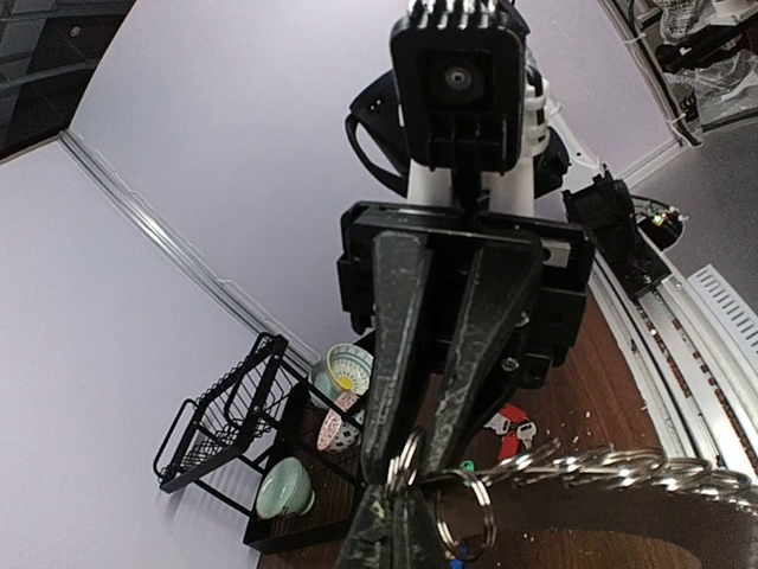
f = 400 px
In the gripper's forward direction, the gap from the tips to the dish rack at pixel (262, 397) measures 12 inches.
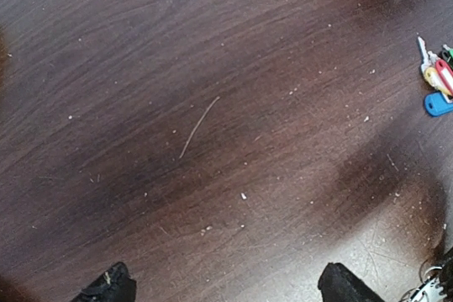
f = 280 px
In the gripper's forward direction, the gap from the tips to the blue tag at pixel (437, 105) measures 6 inches.
